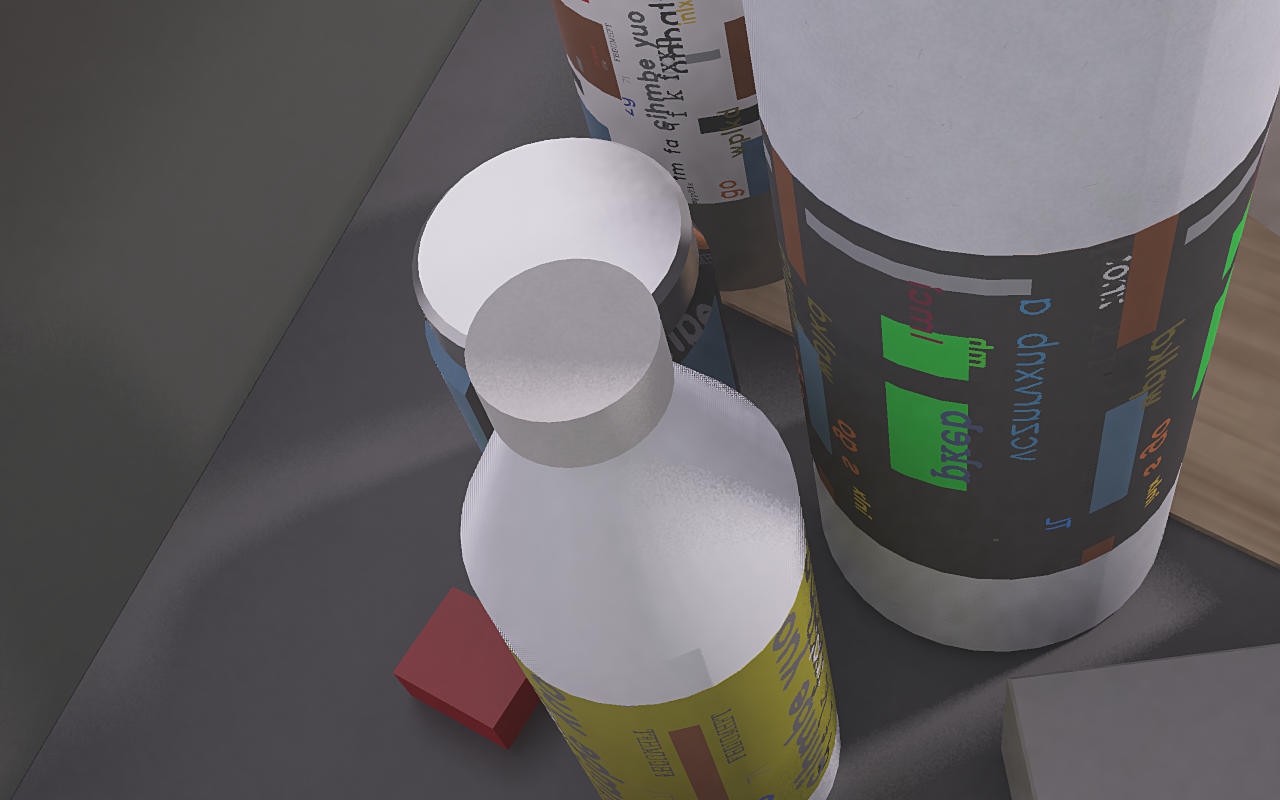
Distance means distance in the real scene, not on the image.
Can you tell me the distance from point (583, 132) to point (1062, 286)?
0.271m

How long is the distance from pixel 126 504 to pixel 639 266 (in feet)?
0.973

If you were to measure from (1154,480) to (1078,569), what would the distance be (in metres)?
0.028

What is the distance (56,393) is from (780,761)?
0.296 metres

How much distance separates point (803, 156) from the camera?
0.236 metres

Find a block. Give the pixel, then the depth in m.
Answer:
[468,671], 0.362 m

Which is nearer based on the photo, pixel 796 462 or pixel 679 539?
pixel 679 539

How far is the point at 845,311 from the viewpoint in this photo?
262 mm

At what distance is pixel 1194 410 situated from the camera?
306 mm

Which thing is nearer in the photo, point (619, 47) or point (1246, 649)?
point (1246, 649)

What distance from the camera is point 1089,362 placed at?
25.3 cm

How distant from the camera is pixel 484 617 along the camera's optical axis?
1.213ft

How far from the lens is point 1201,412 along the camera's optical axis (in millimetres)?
380

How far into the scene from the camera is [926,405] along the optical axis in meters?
0.270

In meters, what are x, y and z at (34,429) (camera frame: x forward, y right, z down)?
(0.472, -0.198, 0.010)

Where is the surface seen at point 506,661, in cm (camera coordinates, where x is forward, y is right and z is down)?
(36.2, -3.3, 6.6)

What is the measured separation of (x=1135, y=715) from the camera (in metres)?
0.297

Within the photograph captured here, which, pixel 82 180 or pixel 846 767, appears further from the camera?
pixel 82 180
